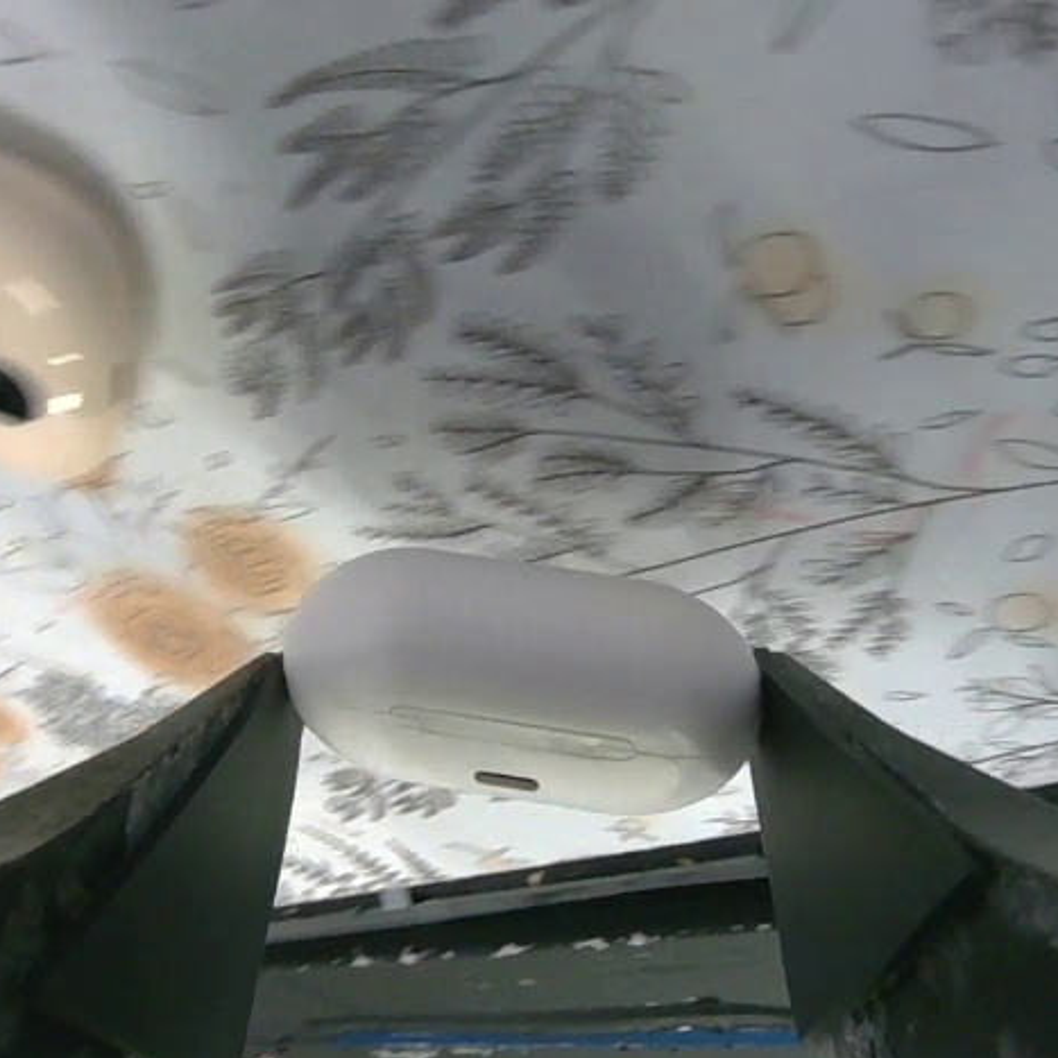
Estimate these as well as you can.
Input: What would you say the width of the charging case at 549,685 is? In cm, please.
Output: 3.2 centimeters
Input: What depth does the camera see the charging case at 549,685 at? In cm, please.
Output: 12.3 centimeters
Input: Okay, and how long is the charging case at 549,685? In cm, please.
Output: 6.3 centimeters
